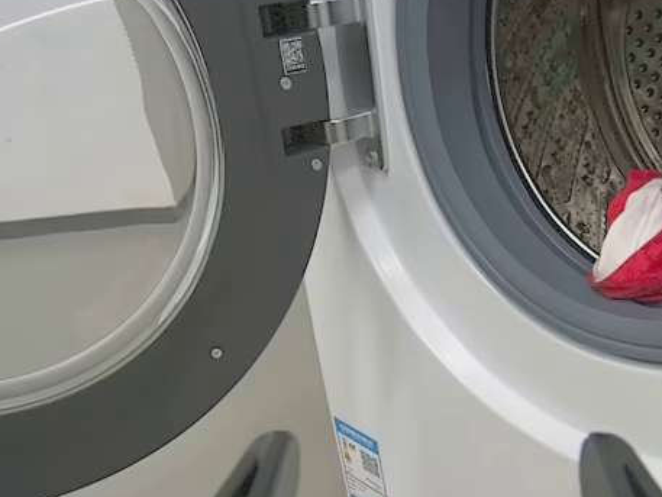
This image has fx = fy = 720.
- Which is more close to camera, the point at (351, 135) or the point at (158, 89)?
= point at (158, 89)
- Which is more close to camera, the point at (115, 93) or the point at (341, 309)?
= point at (115, 93)
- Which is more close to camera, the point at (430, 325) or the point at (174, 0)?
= point at (174, 0)
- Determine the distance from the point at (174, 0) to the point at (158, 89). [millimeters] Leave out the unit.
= 49
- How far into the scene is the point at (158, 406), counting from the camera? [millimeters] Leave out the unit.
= 499
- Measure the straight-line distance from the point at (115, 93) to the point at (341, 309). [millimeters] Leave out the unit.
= 259
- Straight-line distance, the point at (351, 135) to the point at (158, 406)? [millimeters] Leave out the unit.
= 234
